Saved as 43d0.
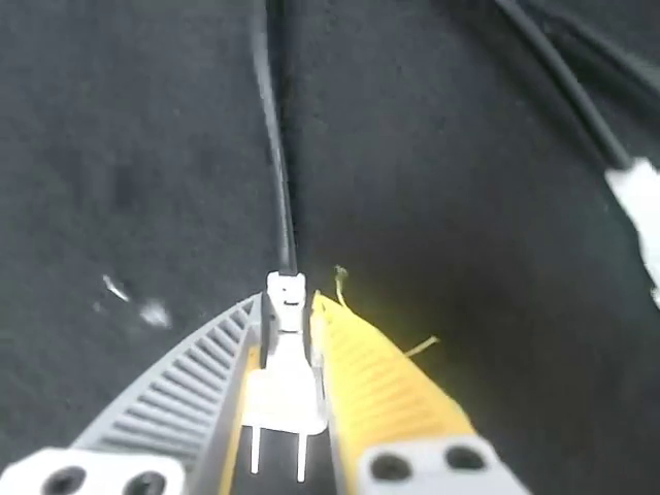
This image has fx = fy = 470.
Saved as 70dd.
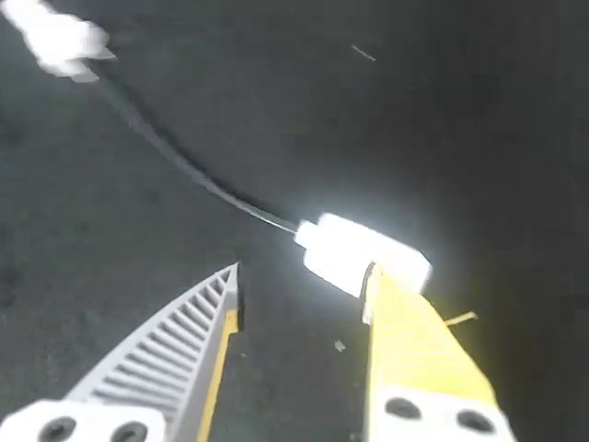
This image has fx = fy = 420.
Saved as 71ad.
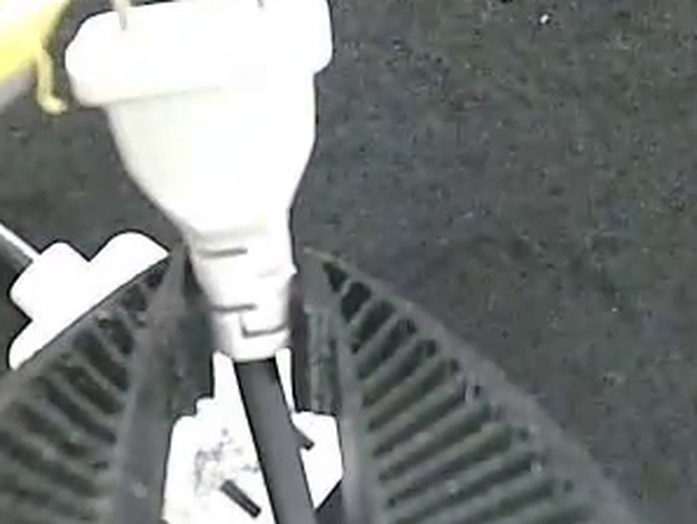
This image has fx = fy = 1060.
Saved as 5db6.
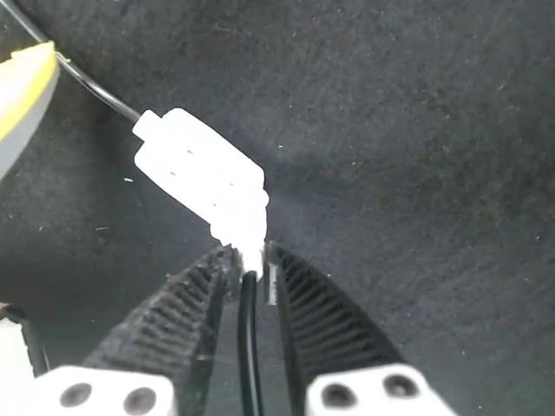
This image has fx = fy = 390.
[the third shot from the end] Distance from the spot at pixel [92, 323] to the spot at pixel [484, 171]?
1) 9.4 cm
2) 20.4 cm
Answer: 2
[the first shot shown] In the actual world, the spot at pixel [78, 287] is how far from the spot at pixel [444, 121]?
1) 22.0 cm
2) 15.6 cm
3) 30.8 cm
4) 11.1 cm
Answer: 2
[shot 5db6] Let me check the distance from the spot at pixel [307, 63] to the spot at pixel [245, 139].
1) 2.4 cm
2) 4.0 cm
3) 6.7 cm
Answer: 2
